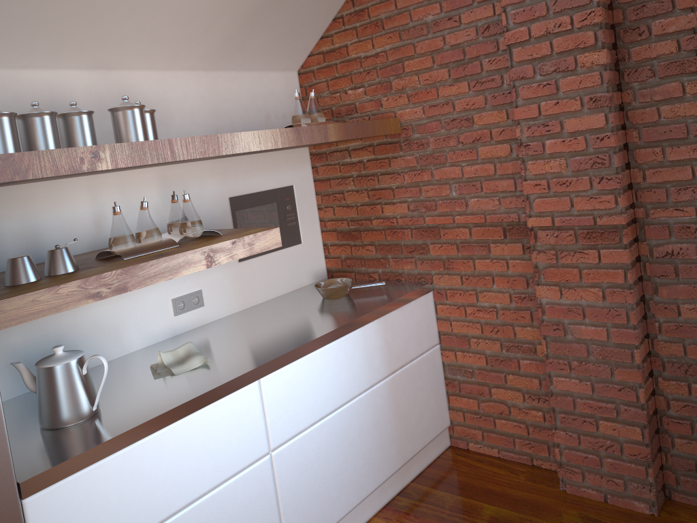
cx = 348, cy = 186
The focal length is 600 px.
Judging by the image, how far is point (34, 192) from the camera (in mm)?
2290

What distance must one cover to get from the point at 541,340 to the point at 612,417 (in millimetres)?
424

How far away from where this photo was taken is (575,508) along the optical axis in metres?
2.46

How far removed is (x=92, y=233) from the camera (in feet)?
8.05

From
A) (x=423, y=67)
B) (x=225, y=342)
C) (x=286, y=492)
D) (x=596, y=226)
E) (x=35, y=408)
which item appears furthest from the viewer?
(x=423, y=67)

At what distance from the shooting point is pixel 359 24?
10.2ft

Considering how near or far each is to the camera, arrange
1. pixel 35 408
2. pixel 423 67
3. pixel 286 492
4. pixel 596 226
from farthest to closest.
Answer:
pixel 423 67
pixel 596 226
pixel 286 492
pixel 35 408

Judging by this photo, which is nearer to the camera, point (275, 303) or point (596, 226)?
point (596, 226)

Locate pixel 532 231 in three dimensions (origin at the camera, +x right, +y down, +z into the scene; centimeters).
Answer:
(77, 19, 252)

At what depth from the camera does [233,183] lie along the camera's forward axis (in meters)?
3.02

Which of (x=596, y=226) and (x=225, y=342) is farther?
(x=225, y=342)

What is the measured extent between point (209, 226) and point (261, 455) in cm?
114

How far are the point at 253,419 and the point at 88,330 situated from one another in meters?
0.81

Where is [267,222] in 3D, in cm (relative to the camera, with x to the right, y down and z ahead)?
(-43, 19, 318)

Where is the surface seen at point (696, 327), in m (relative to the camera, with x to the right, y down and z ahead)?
(1.33, 0.54, 2.29)

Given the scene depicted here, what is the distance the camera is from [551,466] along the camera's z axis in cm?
276

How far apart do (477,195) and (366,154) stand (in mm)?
668

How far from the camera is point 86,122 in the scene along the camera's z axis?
2033 mm

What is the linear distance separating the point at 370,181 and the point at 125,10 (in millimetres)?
1465

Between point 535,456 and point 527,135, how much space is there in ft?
5.01

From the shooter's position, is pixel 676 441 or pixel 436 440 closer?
pixel 676 441

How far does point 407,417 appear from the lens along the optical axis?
2.81 meters

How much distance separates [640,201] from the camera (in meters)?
2.35
